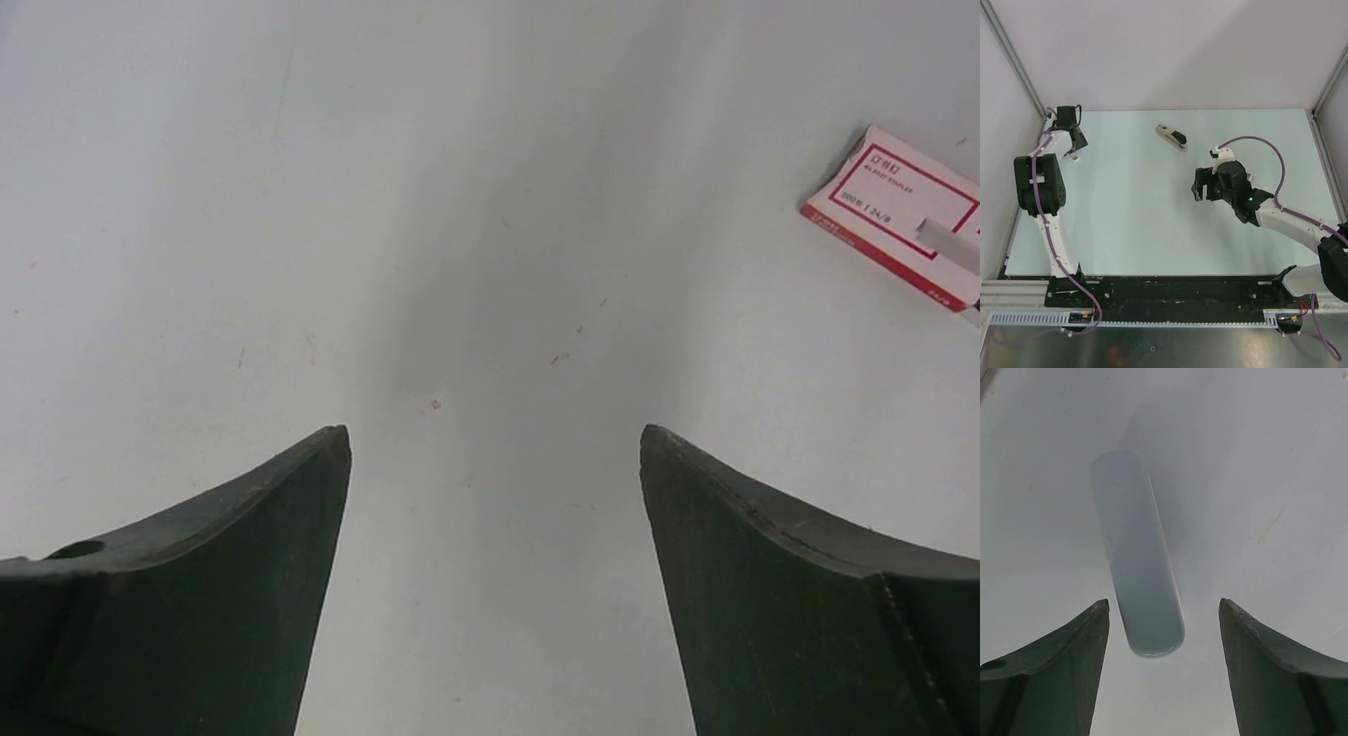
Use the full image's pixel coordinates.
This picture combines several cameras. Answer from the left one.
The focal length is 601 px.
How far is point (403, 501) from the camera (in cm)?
26.7
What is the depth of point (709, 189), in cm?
24.8
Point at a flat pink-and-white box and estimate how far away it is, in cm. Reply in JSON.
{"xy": [904, 213], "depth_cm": 22.1}
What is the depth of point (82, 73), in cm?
34.7
